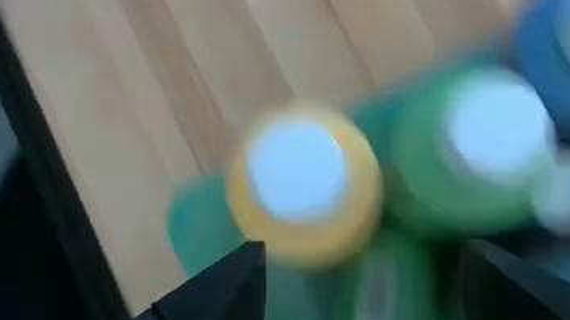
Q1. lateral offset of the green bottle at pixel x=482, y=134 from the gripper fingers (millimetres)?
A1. 32 mm right, approximately.

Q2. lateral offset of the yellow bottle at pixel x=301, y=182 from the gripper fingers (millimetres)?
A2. 18 mm left, approximately.

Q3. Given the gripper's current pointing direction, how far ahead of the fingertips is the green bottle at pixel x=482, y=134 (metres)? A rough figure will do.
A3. Close to 0.04 m.

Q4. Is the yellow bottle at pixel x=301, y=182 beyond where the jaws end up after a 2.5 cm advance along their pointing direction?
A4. Yes.

